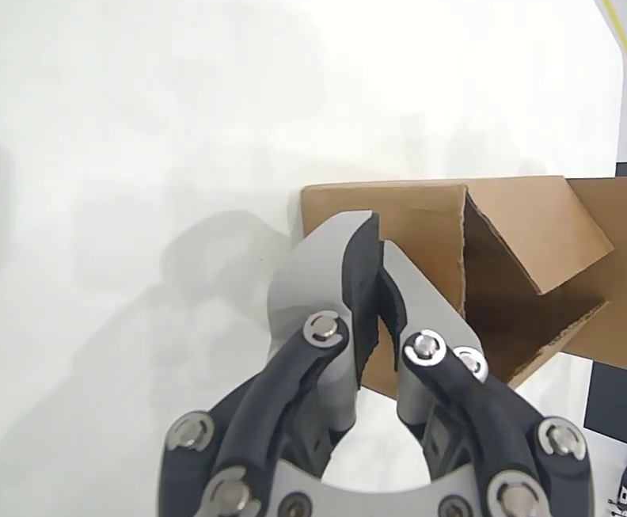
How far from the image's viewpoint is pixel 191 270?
0.456ft

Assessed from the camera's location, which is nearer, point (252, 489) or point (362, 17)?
point (252, 489)

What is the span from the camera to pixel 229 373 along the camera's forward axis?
152 mm

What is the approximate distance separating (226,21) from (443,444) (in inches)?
5.85

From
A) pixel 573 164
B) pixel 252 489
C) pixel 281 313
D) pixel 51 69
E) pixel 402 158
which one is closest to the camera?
pixel 252 489

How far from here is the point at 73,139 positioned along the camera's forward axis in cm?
11.5

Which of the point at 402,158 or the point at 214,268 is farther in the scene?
the point at 402,158

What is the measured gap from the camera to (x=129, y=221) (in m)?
0.13

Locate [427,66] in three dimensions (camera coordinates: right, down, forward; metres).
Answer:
(0.063, -0.109, 0.203)

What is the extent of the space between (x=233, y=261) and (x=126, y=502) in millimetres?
87

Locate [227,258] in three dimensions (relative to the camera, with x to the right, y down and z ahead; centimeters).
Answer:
(-3.1, 0.0, 14.6)

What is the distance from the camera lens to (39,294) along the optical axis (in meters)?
0.11

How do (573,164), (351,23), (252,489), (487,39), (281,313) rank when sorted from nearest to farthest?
(252,489) < (281,313) < (351,23) < (487,39) < (573,164)

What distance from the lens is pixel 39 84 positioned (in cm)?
10.8

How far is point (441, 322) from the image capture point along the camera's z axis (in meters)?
0.09

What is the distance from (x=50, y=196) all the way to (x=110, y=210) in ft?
0.05

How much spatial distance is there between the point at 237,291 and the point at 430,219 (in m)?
0.08

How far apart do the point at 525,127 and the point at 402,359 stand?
0.29 meters

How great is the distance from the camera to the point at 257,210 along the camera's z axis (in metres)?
0.15

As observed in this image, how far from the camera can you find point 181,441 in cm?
7.3

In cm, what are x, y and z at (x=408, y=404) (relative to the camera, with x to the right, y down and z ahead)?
(2.2, 3.3, 8.5)

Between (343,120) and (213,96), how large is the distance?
60 mm

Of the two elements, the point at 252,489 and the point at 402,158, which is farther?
the point at 402,158
